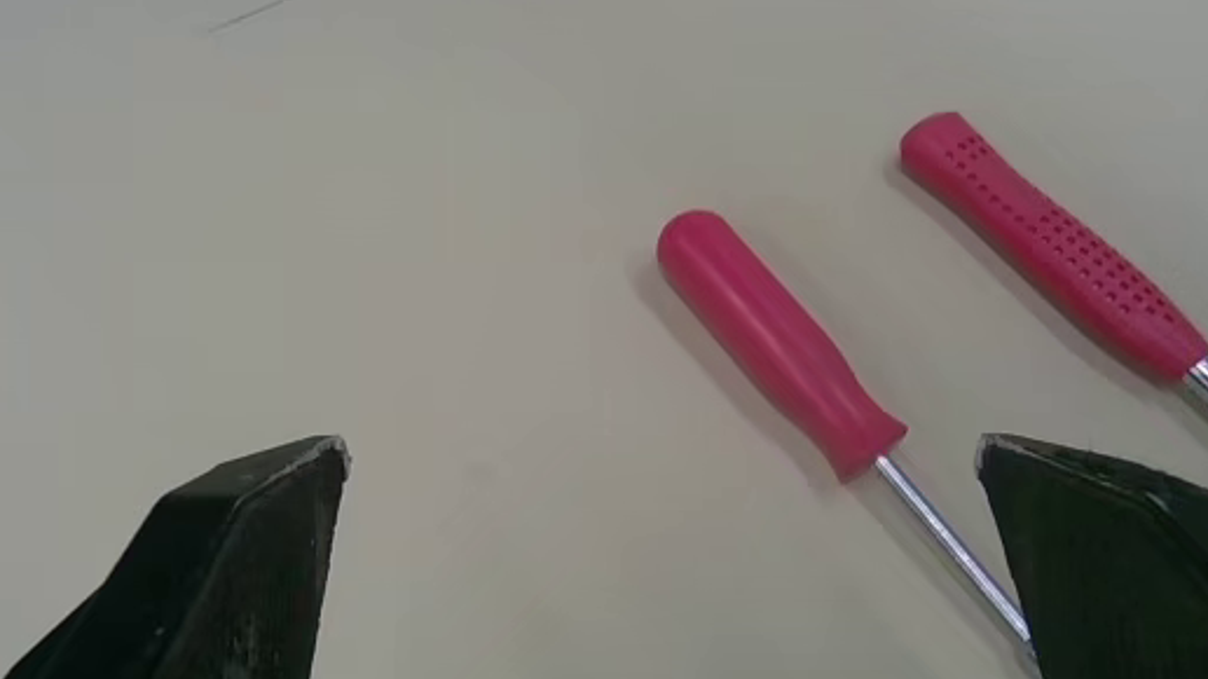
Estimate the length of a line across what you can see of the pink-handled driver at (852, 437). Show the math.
Physical size ≈ 1.8 cm
Edges: (829, 458), (883, 410)
Size in the image = √((883 - 829)² + (458 - 410)²) = 72 px
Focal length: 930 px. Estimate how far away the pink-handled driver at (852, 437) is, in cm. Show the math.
Depth = focal length · physical size / size in the image = 930 · 1.8 / 72 = 23.2 cm
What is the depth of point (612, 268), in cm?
26.5
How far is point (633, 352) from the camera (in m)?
0.252
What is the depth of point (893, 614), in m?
0.215
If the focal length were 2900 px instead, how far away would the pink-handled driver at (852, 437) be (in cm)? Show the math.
Depth = focal length · physical size / size in the image = 2900 · 1.8 / 72 = 72.5 cm
